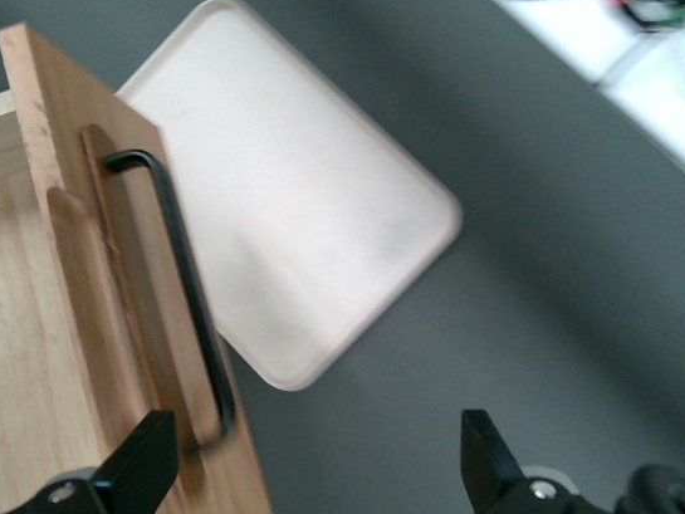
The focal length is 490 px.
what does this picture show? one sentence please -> it's a view past a robot gripper's black fingers of a white tray on a grey surface next to a wooden piece with a black handle.
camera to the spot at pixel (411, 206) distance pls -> 52.1 cm.
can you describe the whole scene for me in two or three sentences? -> a white tray with rounded corners lies on a dark grey surface, partly hidden by a light wooden piece with a black handle. two black gripper fingers poke in along the bottom edge, and there's a bright white area in the top right corner.
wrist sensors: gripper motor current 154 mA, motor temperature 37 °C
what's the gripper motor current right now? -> 154 mA
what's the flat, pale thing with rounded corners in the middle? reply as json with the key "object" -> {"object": "tray"}
